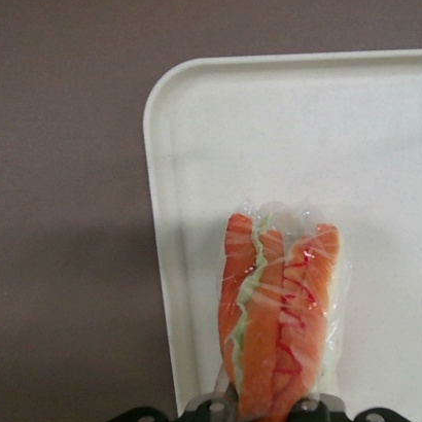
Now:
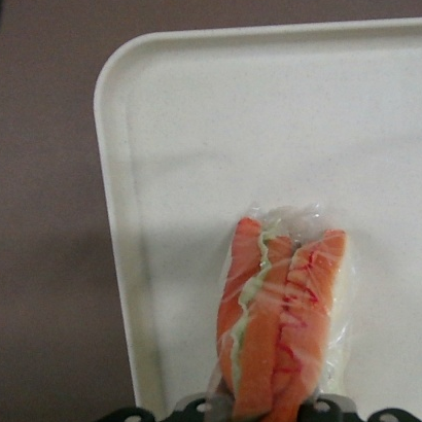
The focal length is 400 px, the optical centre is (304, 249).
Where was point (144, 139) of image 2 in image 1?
[186, 153]
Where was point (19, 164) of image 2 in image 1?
[70, 174]
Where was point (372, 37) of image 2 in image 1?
[394, 63]
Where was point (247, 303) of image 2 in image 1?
moved
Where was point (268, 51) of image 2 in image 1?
[300, 75]
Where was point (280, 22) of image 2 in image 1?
[311, 48]
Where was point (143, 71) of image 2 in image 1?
[187, 91]
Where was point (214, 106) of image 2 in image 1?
[250, 124]
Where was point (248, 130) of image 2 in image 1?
[281, 145]
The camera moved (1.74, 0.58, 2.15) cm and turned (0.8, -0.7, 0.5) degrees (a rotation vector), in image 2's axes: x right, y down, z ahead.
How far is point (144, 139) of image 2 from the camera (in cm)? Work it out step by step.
Match in image 1: (186, 153)
Lens distortion: small
Corrected for the turn = (186, 153) rotated by (-0.8, 0.7, -0.5) degrees = (191, 160)
Shift in x = 191 − 144 = 47 px
Pixels from centre = 191 − 304 = -113 px
Depth = (focal length × move right − pixels from centre × move ahead) ÷ shift = (400 × 1.74 − (-113) × 2.15) ÷ 47 = (696 − (-242.95)) ÷ 47 = 938.95 ÷ 47 = 20.0 cm
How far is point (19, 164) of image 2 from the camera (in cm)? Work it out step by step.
Match in image 1: (70, 174)
Lens distortion: small
Corrected for the turn = (70, 174) rotated by (-0.8, 0.7, -0.5) degrees = (76, 182)
Shift in x = 76 − 19 = 57 px
Pixels from centre = 76 − 304 = -228 px
Depth = (focal length × move right − pixels from centre × move ahead) ÷ shift = (400 × 1.74 − (-228) × 2.15) ÷ 57 = (696 − (-490.2)) ÷ 57 = 1186.2 ÷ 57 = 20.8 cm
